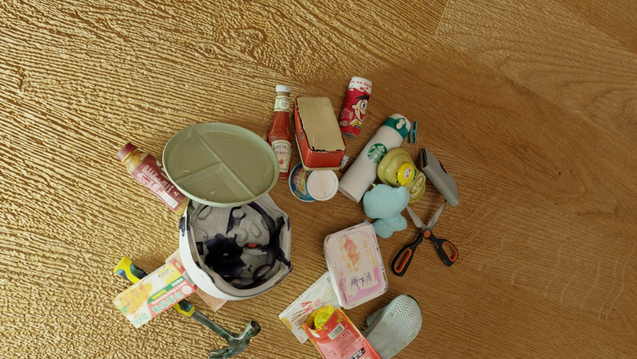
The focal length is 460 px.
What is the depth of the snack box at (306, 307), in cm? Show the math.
Edge pixels: (279, 318), (329, 272)
Physical size ≈ 15.9 cm
Apparent size = √((329 - 279)² + (318 - 272)²) = 68 px
Distance from the camera = focal length · physical size / apparent size = 460 · 15.9 / 68 = 107.6 cm
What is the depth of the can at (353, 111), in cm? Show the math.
Edge pixels: (363, 77), (347, 136)
Physical size ≈ 14.0 cm
Apparent size = √((363 - 347)² + (136 - 77)²) = 61 px
Distance from the camera = focal length · physical size / apparent size = 460 · 14.0 / 61 = 105.6 cm
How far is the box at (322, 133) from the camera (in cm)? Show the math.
Edge pixels: (312, 97), (325, 169)
Physical size ≈ 15.7 cm
Apparent size = √((325 - 312)² + (169 - 97)²) = 73 px
Distance from the camera = focal length · physical size / apparent size = 460 · 15.7 / 73 = 98.9 cm
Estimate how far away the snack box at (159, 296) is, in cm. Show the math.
Edge pixels: (119, 293), (193, 292)
Physical size ≈ 14.8 cm
Apparent size = √((193 - 119)² + (293 - 292)²) = 74 px
Distance from the camera = focal length · physical size / apparent size = 460 · 14.8 / 74 = 92.0 cm
